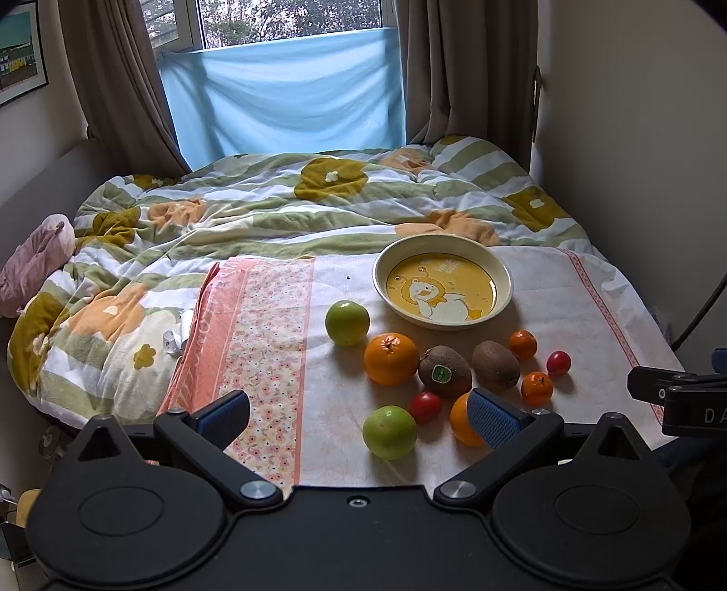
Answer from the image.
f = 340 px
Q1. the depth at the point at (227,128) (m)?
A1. The depth is 1.427 meters.

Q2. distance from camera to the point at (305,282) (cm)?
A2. I'd estimate 52.1 centimeters.

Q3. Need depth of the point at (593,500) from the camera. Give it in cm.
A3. It's roughly 4.9 centimeters from the lens.

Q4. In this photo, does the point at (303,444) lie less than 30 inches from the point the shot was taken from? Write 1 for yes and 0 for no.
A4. 1

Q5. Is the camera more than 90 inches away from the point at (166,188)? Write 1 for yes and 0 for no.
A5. 0

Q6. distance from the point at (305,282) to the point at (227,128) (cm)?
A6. roughly 139.3 centimeters

